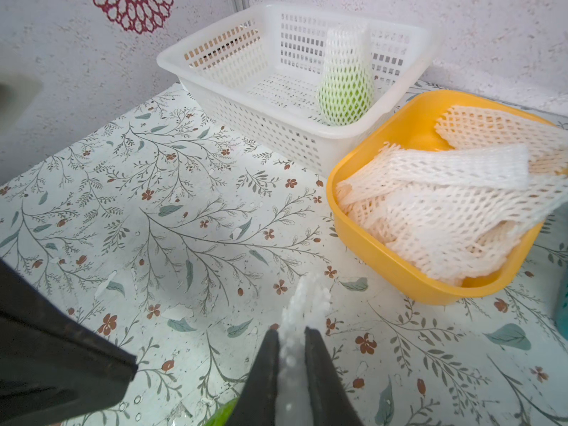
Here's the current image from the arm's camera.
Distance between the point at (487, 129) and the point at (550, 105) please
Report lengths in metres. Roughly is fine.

0.25 metres.

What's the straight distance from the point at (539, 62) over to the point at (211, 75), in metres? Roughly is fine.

0.54 metres.

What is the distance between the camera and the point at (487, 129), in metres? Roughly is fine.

0.26 metres.

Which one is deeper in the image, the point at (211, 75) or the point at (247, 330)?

The point at (211, 75).

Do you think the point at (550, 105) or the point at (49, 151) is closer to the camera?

The point at (550, 105).

